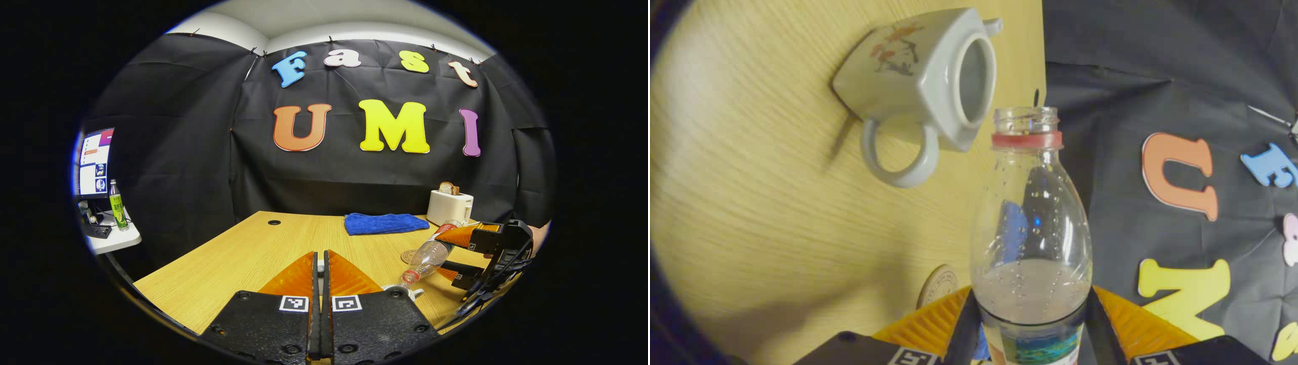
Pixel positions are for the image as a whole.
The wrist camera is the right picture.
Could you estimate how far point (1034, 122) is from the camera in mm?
101

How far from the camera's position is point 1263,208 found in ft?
1.57

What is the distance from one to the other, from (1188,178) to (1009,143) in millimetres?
743

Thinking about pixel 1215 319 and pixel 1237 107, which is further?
pixel 1237 107

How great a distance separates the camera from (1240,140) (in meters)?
0.56

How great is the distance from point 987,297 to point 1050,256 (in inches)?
1.40

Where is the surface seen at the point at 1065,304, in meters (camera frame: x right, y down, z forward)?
(0.036, 0.058, 0.101)

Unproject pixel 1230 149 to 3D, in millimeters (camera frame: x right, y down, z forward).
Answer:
(754, -126, 561)

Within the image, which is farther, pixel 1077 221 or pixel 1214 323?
pixel 1214 323

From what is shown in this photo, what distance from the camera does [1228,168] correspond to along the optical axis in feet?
1.81

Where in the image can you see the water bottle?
(1030, 258)

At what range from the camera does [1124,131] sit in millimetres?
664

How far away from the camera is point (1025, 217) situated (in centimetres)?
10.2

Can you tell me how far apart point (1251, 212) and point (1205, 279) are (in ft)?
0.95

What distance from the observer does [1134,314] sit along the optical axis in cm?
9.0

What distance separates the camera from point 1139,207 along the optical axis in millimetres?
599

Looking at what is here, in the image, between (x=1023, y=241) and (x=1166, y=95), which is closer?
(x=1023, y=241)

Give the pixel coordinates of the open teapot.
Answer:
[926, 82]
